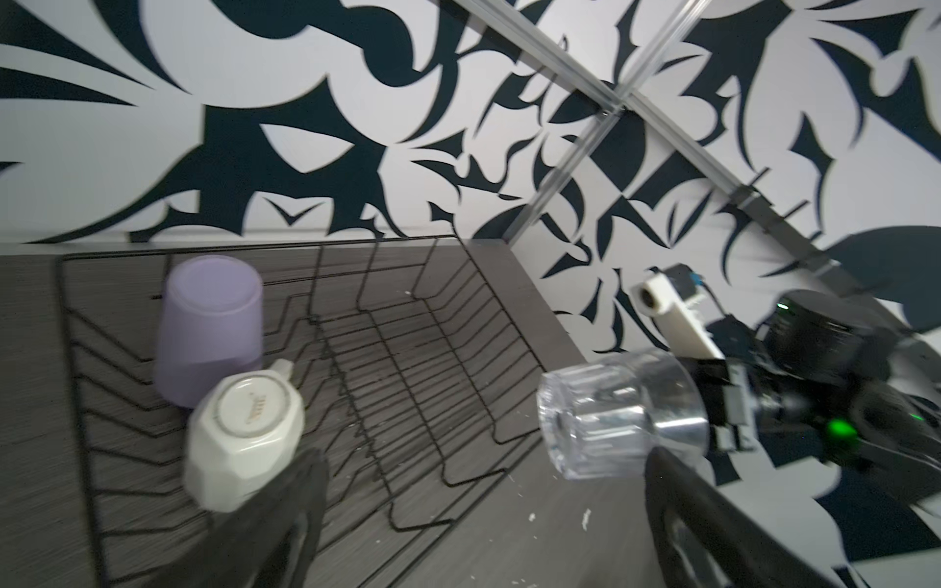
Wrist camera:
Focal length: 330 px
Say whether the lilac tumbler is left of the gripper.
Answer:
Yes.
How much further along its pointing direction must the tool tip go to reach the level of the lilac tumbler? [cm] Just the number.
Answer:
14.5
